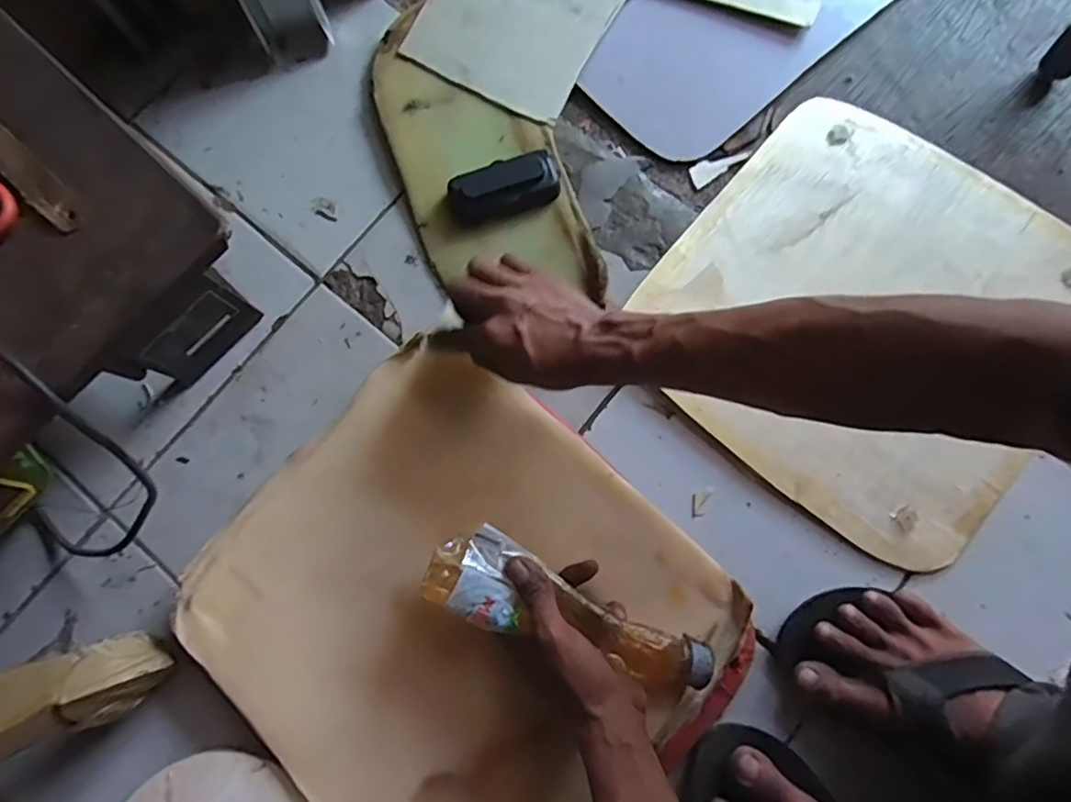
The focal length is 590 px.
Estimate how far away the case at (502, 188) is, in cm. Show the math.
Endpoints: (447, 206), (558, 172)
Actual span ≈ 11.5 cm
Span in pixels = √((558 − 447)² + (206 − 172)²) = 116 px
Distance = focal length × actual span ÷ span in pixels = 590 × 11.5 ÷ 116 = 58.5 cm
